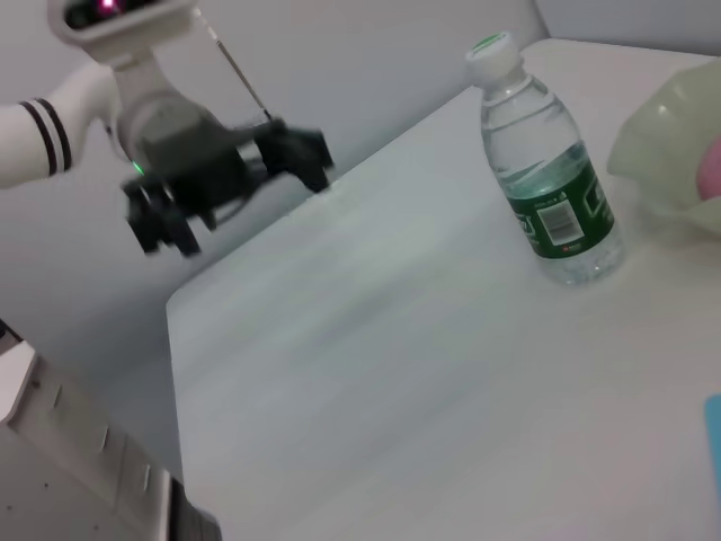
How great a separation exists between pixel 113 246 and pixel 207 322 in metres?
0.173

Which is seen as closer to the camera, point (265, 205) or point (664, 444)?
point (664, 444)

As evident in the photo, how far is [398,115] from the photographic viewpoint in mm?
889

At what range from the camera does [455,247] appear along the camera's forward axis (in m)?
0.606

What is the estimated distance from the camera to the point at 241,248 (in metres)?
0.863

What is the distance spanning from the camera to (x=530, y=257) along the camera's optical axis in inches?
21.17

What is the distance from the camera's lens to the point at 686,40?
2.175 feet

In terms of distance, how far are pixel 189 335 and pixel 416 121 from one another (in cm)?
40.3

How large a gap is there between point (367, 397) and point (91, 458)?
1.267m

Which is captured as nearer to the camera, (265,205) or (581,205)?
(581,205)

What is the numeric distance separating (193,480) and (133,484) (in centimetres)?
123.2

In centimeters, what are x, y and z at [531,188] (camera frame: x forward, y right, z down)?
(44.2, 10.5, -5.4)

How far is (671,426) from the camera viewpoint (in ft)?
1.183

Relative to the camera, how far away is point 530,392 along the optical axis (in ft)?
1.406

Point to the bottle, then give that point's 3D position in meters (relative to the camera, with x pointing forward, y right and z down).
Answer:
[546, 186], at (0.439, 0.115, -0.055)

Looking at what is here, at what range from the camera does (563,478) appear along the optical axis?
37.0cm

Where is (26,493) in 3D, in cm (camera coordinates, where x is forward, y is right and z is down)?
(142.0, -70.4, 45.5)

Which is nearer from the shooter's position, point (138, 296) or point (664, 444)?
point (664, 444)
